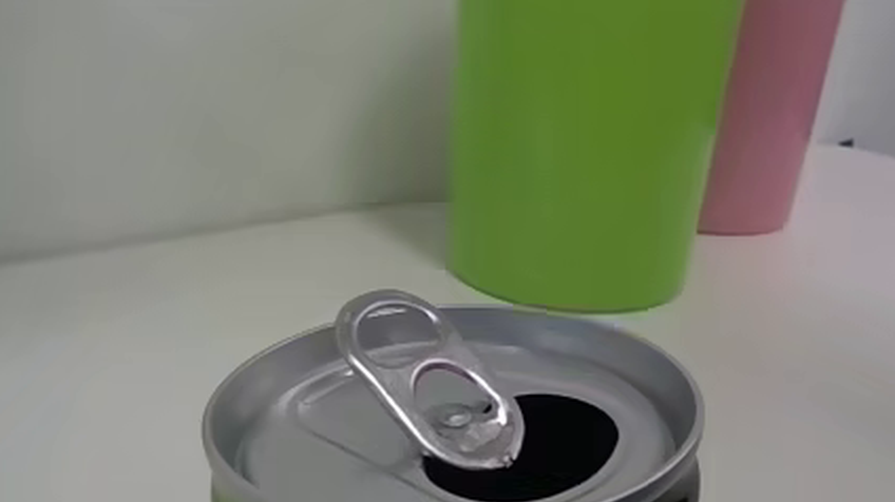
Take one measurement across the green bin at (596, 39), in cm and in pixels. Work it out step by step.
Physical span ~ 14.4 cm
Opposite edges: (457, 76), (723, 88)
Apparent span = sqrt((723 - 457)**2 + (88 - 76)**2) = 266 px
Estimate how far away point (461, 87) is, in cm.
46.5
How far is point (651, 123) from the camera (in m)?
0.428
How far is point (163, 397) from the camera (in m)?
0.358
